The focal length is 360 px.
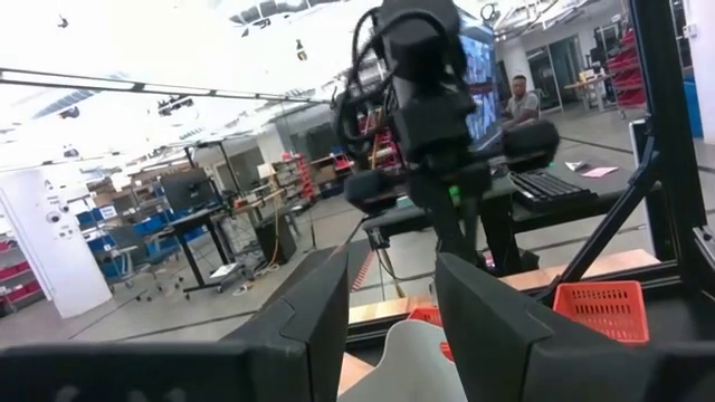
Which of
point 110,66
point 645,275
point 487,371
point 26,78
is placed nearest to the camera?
point 487,371

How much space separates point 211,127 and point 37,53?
6.809ft

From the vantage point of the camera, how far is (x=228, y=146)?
5207 mm

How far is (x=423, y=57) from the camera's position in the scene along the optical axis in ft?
0.928

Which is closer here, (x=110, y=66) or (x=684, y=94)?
(x=684, y=94)

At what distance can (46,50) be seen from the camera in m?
3.285

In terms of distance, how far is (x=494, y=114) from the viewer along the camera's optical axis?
4.234ft

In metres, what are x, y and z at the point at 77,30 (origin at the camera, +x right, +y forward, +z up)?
(-2.652, 3.354, 1.629)

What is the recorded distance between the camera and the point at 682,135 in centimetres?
53.1

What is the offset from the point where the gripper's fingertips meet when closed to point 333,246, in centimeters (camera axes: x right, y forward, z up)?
(-32.9, 412.5, -46.8)

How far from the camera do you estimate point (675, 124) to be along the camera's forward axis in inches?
20.84

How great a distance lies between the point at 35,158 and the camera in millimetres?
4378

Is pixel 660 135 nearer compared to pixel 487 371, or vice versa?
pixel 487 371

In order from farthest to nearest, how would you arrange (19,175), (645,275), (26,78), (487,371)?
(19,175) → (26,78) → (645,275) → (487,371)

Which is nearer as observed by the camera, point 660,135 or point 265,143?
point 660,135

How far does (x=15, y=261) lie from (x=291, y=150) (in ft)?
13.036

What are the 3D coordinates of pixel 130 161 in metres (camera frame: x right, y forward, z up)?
(-3.179, 4.949, 0.595)

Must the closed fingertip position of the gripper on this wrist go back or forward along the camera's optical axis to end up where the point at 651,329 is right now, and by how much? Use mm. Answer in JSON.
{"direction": "forward", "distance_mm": 416}

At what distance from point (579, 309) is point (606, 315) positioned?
38 millimetres

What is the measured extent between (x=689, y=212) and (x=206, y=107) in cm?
545.9

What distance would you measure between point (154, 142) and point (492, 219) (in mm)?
5230

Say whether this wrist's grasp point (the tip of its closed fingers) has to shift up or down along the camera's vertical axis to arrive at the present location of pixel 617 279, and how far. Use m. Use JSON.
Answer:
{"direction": "down", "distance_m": 0.118}

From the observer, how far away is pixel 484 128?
1.140 meters

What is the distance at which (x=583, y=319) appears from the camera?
584 mm

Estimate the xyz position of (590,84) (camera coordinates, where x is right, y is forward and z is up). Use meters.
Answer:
(3.124, 4.876, 1.636)

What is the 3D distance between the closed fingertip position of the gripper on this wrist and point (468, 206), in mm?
217

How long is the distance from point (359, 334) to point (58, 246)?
530.4cm
